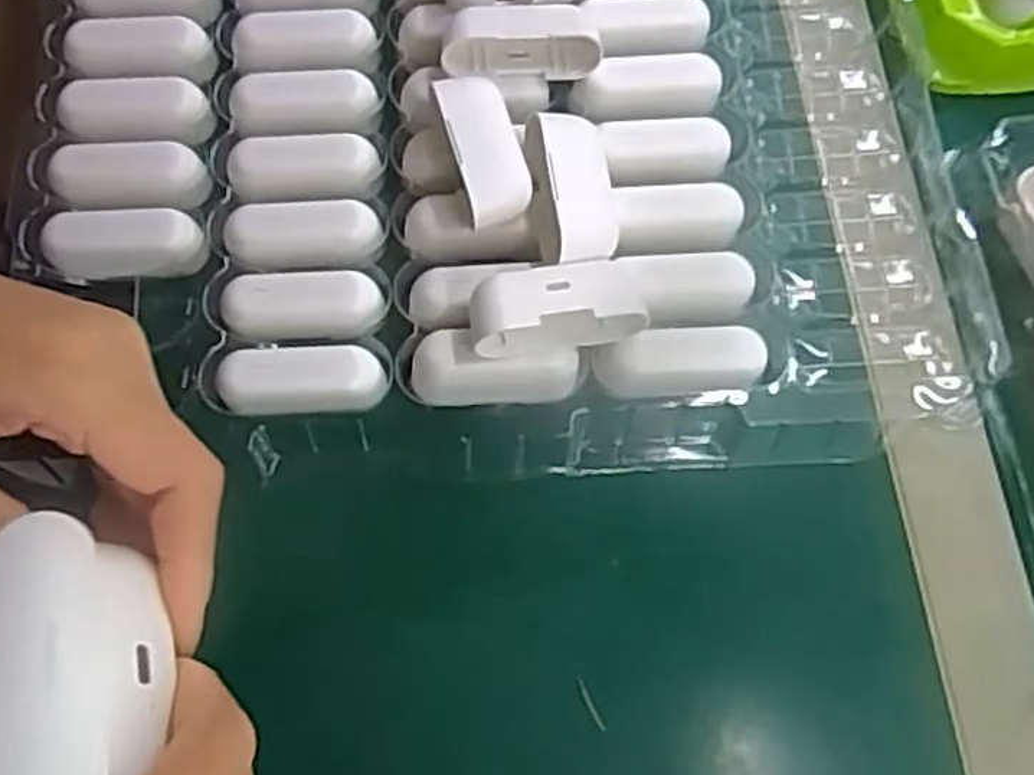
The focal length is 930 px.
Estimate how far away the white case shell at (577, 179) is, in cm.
36.9
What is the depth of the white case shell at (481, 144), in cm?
37.5
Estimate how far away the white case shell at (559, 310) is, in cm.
35.1
